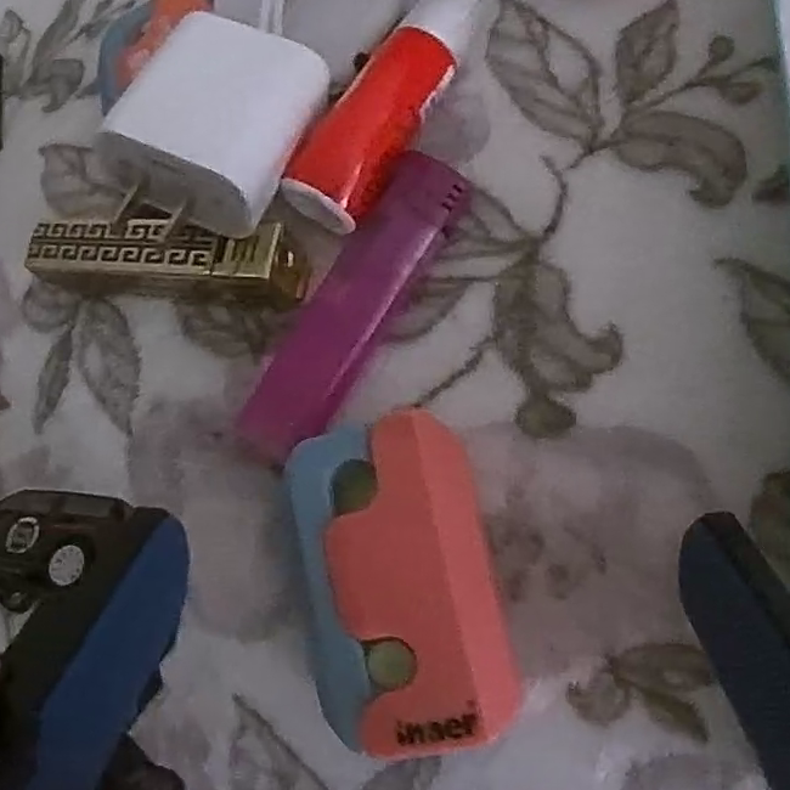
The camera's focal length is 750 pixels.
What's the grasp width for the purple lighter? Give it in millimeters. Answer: roughly 19 mm
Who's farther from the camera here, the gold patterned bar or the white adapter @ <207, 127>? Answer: the gold patterned bar
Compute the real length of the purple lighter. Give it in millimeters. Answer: roughly 80 mm
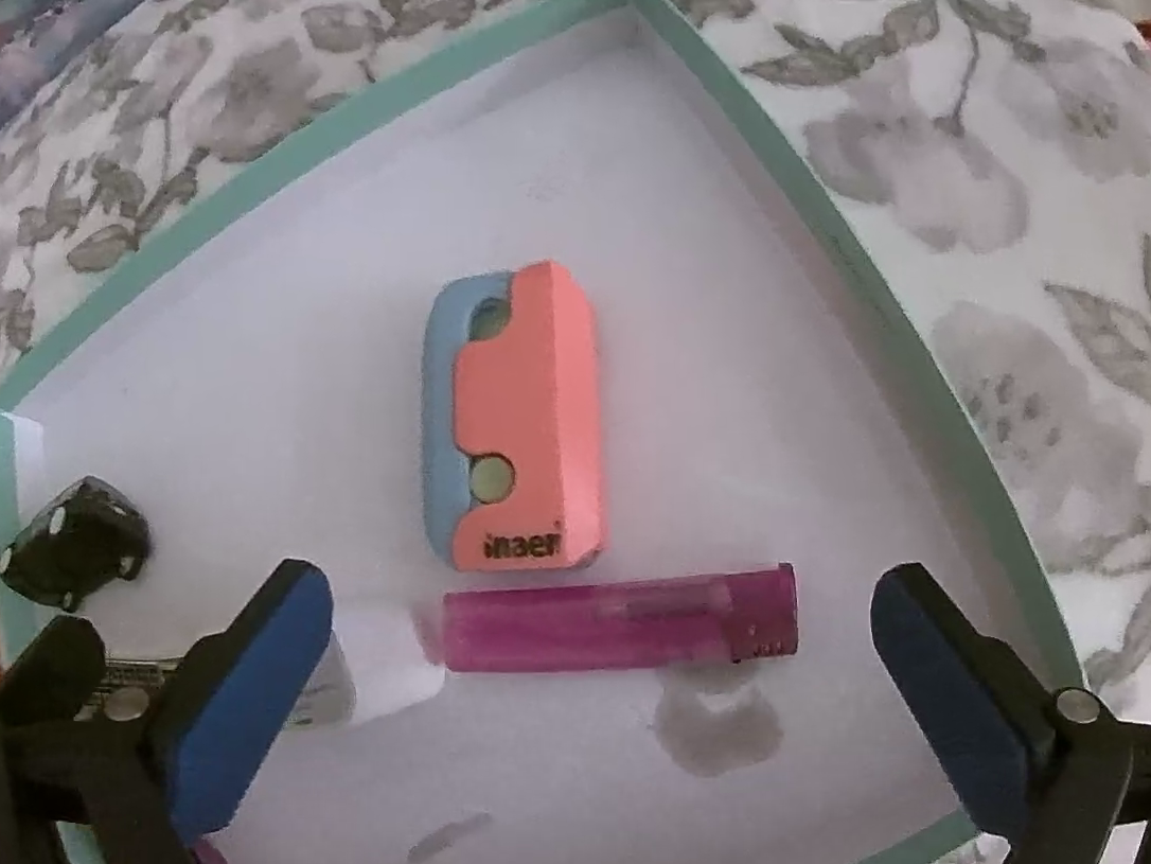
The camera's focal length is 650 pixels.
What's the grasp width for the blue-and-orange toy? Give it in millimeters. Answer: roughly 41 mm
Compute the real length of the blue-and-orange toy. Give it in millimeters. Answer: roughly 68 mm
